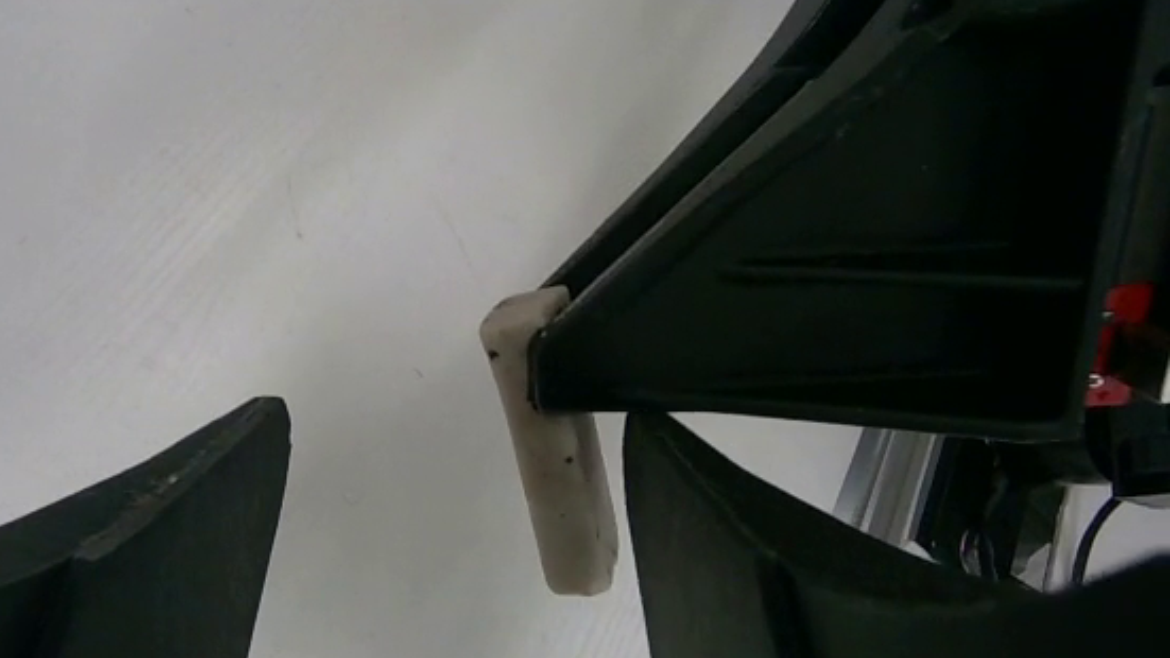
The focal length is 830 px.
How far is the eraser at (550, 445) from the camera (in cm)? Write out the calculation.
Physical span ≈ 1.5 cm
Edge pixels: (515, 453), (596, 435)
Span in pixels = √((596 − 515)² + (453 − 435)²) = 83 px
Distance from the camera = focal length × physical span ÷ span in pixels = 830 × 1.5 ÷ 83 = 15.0 cm
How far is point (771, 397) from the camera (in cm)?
13.1
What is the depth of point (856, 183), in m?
0.120
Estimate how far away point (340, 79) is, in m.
0.322
